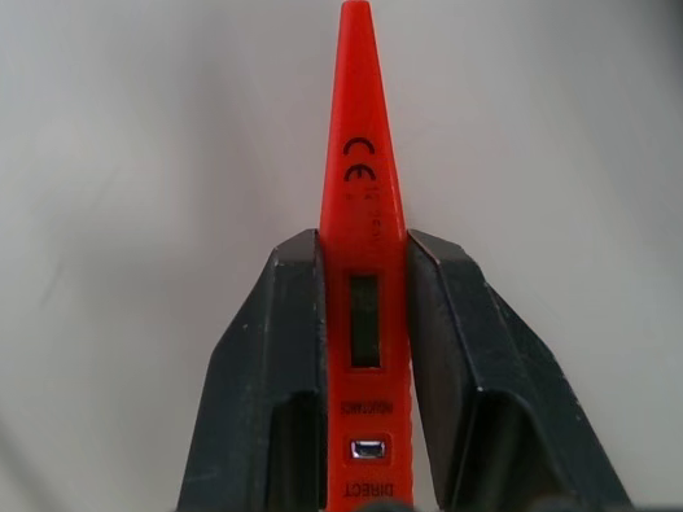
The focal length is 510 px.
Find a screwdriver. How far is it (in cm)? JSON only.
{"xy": [362, 233], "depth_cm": 8.9}
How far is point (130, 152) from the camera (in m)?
0.130
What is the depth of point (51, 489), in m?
0.115
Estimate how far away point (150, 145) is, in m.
0.130
